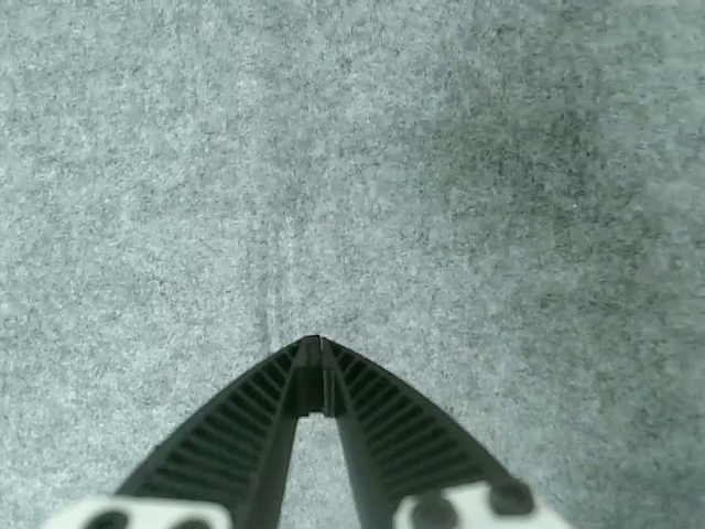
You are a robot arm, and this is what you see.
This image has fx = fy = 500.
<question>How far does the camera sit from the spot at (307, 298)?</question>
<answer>Looks like 0.242 m.</answer>
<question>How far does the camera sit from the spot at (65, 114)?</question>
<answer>Looks like 0.247 m.</answer>
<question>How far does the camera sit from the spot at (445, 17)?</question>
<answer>Looks like 0.225 m.</answer>
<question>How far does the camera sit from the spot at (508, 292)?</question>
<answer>Looks like 0.232 m.</answer>
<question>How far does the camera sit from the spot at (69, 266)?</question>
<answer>Looks like 0.253 m.</answer>
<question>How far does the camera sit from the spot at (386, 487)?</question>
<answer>Looks like 0.084 m.</answer>
